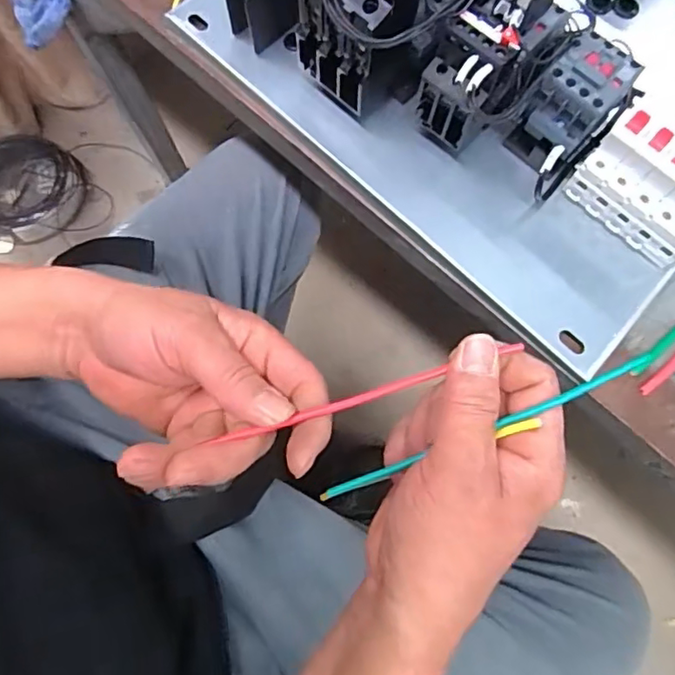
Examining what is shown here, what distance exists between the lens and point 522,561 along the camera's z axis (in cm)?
55.1

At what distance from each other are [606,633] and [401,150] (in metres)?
0.420

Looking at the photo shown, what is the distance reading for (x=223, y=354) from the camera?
0.965 feet

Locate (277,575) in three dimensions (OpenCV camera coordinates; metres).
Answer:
(-0.041, 0.167, 0.450)

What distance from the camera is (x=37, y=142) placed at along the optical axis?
41.57 inches

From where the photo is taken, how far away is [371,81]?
449 millimetres

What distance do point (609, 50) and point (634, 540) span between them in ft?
2.823

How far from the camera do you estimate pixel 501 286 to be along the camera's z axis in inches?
16.20

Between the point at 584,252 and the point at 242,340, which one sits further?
the point at 584,252

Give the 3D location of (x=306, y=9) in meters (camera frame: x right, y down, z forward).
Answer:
(-0.020, -0.218, 0.367)

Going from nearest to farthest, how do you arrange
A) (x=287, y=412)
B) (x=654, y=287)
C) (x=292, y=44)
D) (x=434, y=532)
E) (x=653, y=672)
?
(x=434, y=532) → (x=287, y=412) → (x=654, y=287) → (x=292, y=44) → (x=653, y=672)

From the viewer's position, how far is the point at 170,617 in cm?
40.1

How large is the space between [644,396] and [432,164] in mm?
221

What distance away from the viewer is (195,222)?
1.894 ft

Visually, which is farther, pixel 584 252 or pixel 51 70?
pixel 51 70

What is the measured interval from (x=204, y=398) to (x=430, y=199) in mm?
220

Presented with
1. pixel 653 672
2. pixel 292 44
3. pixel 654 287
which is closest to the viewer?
pixel 654 287

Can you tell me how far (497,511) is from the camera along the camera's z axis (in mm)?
263

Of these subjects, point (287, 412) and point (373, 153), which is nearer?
point (287, 412)

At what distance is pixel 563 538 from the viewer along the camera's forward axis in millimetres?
585

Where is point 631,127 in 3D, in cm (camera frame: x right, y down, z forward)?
(19.1, -13.6, 36.0)

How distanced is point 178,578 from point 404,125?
14.02 inches

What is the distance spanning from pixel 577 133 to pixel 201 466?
309 millimetres
